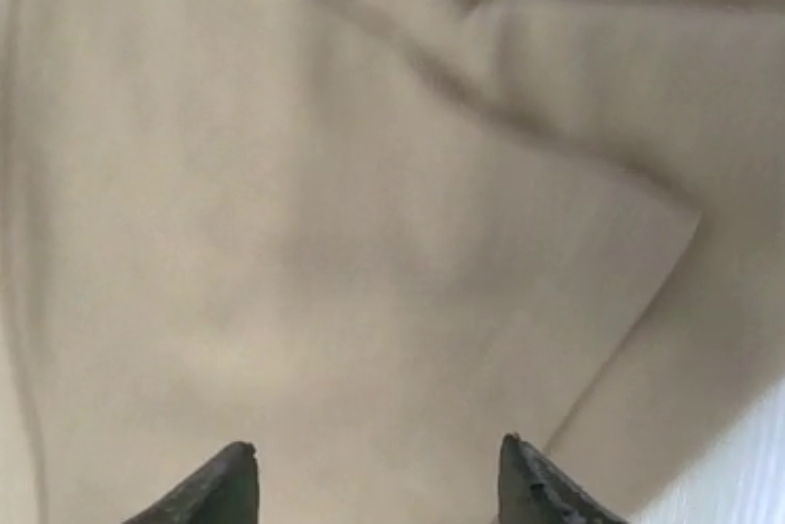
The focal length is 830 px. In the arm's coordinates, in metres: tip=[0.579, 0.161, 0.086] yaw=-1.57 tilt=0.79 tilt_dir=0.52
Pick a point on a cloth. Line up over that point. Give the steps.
Cloth: at (366, 155)
Where the gripper would land: (483, 390)
Offset right in the image ≈ -0.029 m
Offset up in the image ≈ 0.054 m
Image right, in the arm's axes = (cos(yaw), sin(yaw)) = (cos(-1.57), sin(-1.57)) = (0.001, -1.000)
Image up, in the arm's axes = (-sin(yaw), cos(yaw)) = (1.000, 0.001)
Move = offset right * image right + offset up * image up = -0.029 * (0.001, -1.000) + 0.054 * (1.000, 0.001) = (0.054, 0.029) m
New position = tip + move = (0.579, 0.161) + (0.054, 0.029) = (0.633, 0.190) m
Length of the move = sqrt(0.054^2 + 0.029^2) = 0.061 m
Lined up before moving (within 0.02 m)? 0.061 >= 0.02, so no
